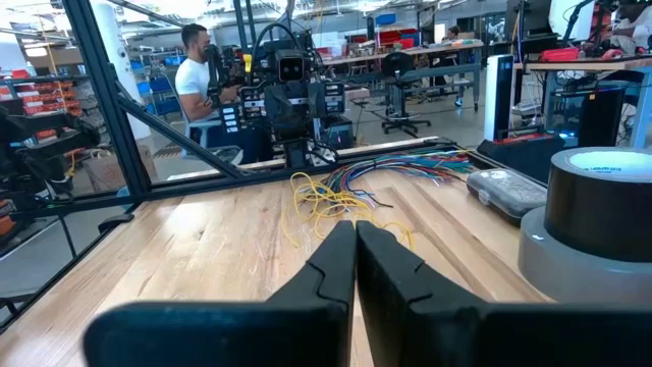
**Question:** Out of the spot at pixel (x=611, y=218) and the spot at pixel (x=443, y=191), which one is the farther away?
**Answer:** That would be the spot at pixel (x=443, y=191).

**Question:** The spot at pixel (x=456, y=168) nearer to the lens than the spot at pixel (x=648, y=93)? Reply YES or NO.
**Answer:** YES.

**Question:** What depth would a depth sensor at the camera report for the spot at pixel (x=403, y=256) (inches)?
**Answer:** Approximately 3.1 inches.

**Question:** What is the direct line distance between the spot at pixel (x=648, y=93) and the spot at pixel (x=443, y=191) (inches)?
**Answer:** It's about 124.5 inches.

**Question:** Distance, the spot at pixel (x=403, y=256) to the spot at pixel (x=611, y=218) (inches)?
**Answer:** 11.7 inches

